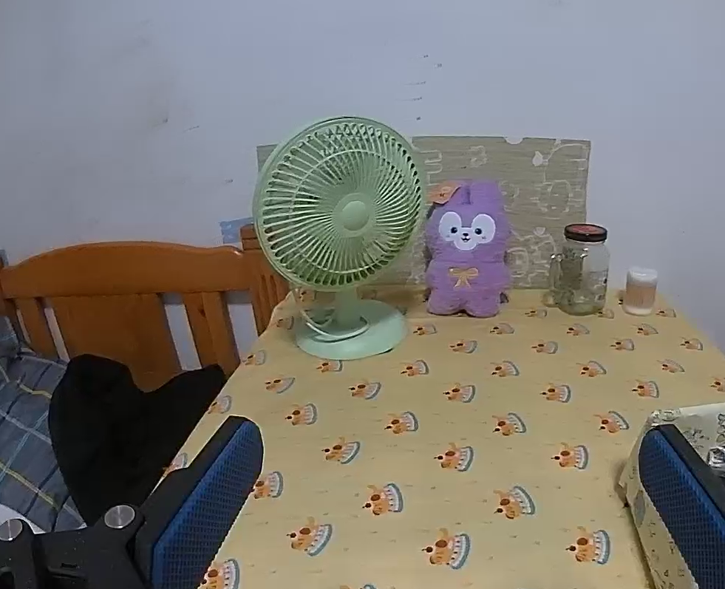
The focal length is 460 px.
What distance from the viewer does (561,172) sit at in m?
0.728

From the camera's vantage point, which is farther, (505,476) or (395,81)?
(395,81)

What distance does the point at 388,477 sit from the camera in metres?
0.418

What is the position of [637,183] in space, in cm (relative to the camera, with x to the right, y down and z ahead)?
(49.5, -20.7, 70.6)

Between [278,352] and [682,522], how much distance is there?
632 millimetres

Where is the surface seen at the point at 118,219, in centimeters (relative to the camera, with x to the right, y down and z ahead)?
(-54.6, -16.0, 89.6)

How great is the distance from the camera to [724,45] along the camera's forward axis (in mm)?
563

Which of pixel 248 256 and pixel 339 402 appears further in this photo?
pixel 248 256

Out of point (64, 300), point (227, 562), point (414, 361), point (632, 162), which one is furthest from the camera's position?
point (64, 300)

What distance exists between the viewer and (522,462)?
16.14 inches

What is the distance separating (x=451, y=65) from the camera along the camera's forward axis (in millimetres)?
692

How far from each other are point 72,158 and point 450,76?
2.766 ft

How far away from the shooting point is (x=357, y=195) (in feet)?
1.712

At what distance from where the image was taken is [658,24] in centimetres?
58.6

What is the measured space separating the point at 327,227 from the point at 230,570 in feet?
1.230

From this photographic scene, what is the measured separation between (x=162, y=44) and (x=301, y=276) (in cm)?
60.6

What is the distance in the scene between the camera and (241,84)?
29.89 inches

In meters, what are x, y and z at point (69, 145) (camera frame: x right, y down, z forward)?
(-0.693, -0.328, 0.854)

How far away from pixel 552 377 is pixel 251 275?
57.3 centimetres

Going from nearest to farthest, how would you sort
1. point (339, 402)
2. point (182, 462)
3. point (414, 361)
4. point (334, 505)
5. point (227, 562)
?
point (227, 562), point (334, 505), point (182, 462), point (339, 402), point (414, 361)

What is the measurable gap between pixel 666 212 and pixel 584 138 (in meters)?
0.222

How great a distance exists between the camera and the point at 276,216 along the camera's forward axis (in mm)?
514

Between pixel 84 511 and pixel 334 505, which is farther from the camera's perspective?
pixel 84 511
